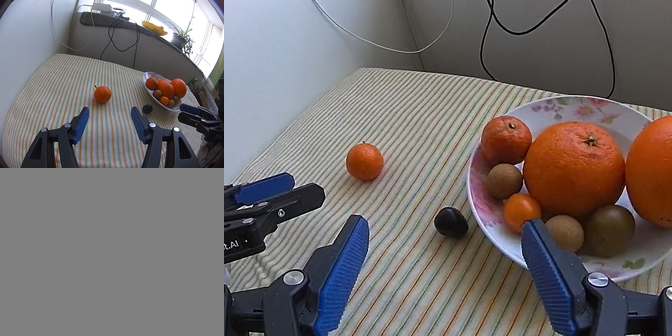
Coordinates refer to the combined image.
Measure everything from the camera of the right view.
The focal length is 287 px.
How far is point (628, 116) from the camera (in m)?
0.213
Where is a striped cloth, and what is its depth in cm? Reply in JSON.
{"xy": [441, 321], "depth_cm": 16.0}
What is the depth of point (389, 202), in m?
0.250
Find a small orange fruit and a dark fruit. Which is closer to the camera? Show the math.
Small orange fruit: at (521, 212), depth: about 16.6 cm
Dark fruit: at (451, 221), depth: about 19.9 cm
Comparison: 16.6 < 19.9
Closer to the camera: small orange fruit
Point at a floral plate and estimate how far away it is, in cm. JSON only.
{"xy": [584, 106], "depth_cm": 23.8}
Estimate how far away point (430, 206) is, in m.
0.235
